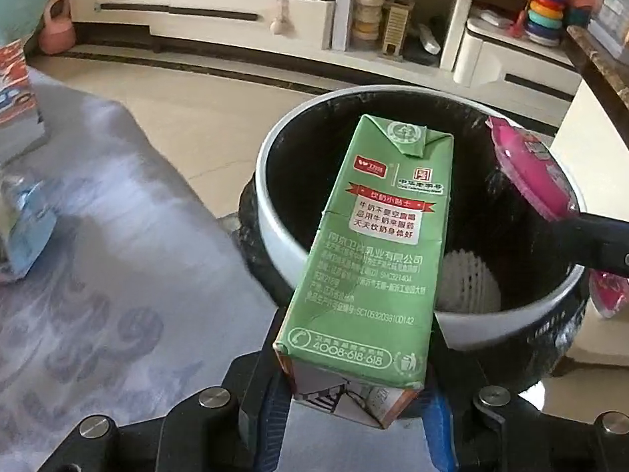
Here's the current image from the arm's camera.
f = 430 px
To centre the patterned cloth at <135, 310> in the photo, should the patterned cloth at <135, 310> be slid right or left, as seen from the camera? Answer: right
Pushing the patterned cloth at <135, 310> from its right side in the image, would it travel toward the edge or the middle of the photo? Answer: the edge
